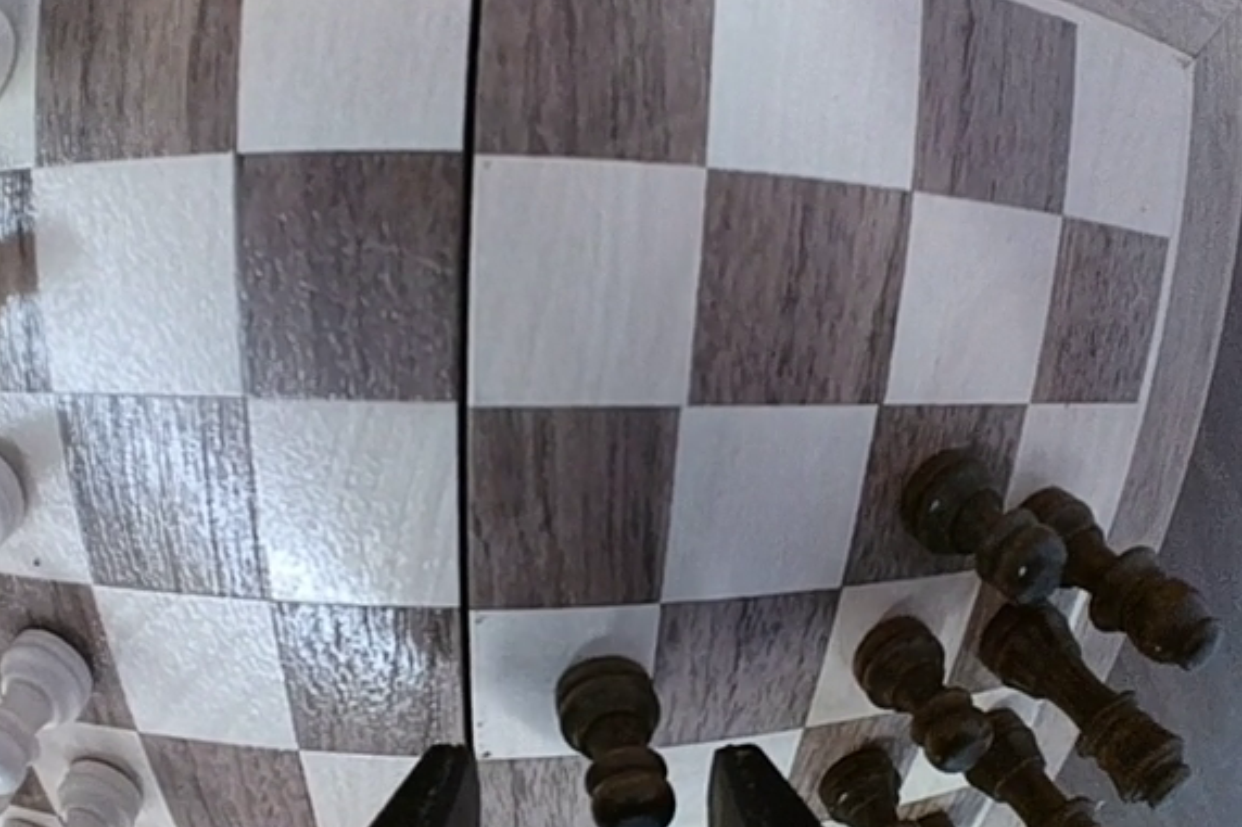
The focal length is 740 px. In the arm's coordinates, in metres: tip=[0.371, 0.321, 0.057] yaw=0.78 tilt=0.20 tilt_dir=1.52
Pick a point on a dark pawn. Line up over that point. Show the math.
Dark pawn: pixel (1143, 602)
Going straight down, the gripper lands at: (593, 784)
Error right in the image ≈ 0.078 m
Error up in the image ≈ 0.024 m
Image right, in the arm's axes = (cos(yaw), sin(yaw)) = (cos(0.78), sin(0.78)) = (0.711, 0.703)
Image up, in the arm's axes = (-sin(yaw), cos(yaw)) = (-0.703, 0.711)
Move = error right × image right + error up × image up = 0.078 × (0.711, 0.703) + 0.024 × (-0.703, 0.711) = (0.039, 0.072) m
Target = tip + move = (0.371, 0.321) + (0.039, 0.072) = (0.410, 0.393) m
Length of the move = √(0.039² + 0.072²) = 0.082 m
Lined up to begin with (within 0.02 m)? 0.082 ≥ 0.02, so no
